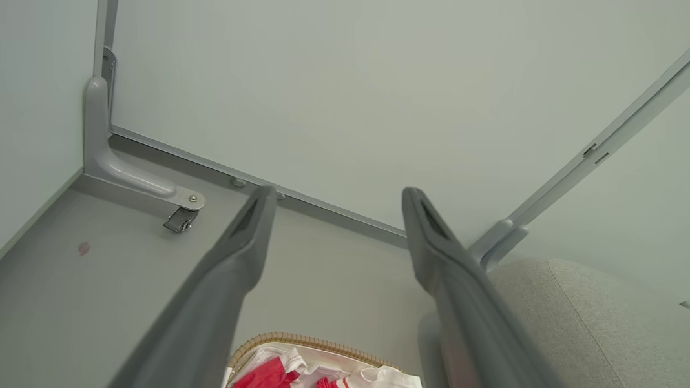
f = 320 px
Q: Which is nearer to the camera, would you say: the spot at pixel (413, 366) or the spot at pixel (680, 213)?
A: Pretty sure it's the spot at pixel (413, 366).
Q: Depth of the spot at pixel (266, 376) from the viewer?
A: The depth is 38.4 cm.
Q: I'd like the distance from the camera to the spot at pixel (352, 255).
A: 82.0 cm from the camera.
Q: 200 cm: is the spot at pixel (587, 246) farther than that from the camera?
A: nope
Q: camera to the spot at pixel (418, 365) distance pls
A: Looks like 69.0 cm.
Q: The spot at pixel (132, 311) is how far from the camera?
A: Maybe 49.0 cm.
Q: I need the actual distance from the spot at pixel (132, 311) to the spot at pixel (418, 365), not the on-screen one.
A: They're about 56.4 cm apart.
